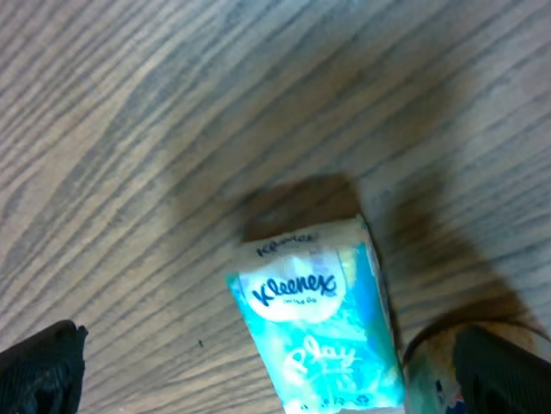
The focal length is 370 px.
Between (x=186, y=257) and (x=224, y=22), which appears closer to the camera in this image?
(x=224, y=22)

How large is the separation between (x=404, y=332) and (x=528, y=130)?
94 millimetres

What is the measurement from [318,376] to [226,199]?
0.077 m

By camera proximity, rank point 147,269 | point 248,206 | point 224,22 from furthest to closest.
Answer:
point 147,269, point 248,206, point 224,22

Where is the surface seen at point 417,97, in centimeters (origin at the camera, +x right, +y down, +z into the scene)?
(4.8, -3.7, 12.4)

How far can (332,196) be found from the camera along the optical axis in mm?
143

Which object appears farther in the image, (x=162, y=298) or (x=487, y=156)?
(x=162, y=298)

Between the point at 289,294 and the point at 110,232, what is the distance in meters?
0.088

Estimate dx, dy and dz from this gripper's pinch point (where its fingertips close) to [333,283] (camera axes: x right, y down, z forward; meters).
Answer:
(0.019, -0.008, 0.032)

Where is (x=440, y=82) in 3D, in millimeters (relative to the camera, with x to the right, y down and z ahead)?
(54, -41, 122)

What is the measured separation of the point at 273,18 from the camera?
12.2 cm

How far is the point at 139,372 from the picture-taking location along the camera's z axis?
198 mm

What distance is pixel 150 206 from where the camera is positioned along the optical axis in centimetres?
15.7

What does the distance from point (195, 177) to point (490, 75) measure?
110 millimetres

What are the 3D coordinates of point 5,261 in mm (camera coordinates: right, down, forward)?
(-133, 27, 183)

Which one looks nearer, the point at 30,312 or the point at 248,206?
the point at 248,206

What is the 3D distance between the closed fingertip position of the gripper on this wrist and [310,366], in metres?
0.054

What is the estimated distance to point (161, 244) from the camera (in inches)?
6.46

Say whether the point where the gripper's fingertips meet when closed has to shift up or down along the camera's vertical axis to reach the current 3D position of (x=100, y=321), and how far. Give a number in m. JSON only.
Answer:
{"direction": "down", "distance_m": 0.023}

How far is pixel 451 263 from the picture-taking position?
146mm

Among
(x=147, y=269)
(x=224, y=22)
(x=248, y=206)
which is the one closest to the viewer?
(x=224, y=22)

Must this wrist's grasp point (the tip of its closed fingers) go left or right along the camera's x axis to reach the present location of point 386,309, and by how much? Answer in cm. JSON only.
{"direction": "right", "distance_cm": 4.1}

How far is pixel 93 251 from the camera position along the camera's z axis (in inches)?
6.75

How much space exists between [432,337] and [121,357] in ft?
0.507

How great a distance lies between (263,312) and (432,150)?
0.083 metres

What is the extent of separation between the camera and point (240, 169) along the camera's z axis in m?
0.145

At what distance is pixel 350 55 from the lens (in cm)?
12.3
